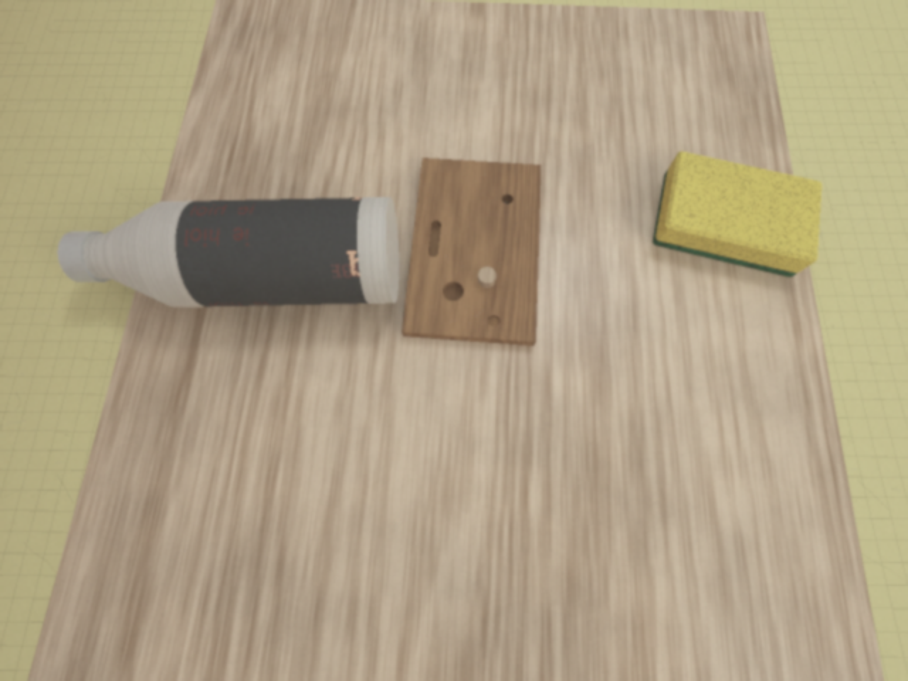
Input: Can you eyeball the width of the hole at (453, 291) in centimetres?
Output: 1.3
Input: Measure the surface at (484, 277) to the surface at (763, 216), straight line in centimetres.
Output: 17.6
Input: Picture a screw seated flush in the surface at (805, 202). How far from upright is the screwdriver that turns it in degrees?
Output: 0
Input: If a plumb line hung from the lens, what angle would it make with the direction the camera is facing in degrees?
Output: 18
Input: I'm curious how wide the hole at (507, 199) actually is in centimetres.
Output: 0.8
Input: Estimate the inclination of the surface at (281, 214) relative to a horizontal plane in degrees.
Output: 14
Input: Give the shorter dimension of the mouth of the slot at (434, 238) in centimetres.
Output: 0.6
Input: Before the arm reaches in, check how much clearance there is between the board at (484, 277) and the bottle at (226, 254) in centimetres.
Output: 0.5
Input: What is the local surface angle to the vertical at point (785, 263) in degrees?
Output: 0
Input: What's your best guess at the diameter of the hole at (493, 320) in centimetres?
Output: 0.8
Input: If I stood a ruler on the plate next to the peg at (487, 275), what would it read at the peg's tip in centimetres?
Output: 0.7
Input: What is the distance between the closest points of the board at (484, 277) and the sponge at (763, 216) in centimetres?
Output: 7.5
